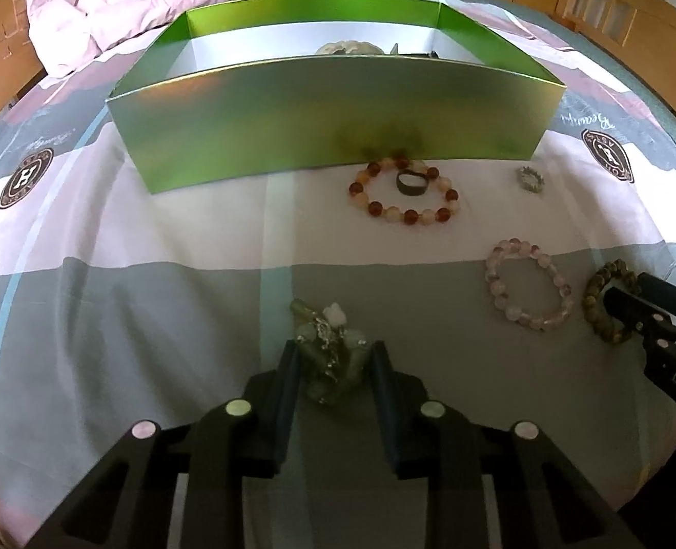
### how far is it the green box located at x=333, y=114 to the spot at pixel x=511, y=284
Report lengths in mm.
127 millimetres

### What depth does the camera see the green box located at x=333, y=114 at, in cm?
14.7 centimetres

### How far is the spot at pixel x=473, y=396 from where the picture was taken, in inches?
4.7 inches

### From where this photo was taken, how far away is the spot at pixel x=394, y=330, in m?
0.133 metres

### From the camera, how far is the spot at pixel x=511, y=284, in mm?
146 millimetres

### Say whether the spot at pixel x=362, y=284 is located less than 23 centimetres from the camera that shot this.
Yes

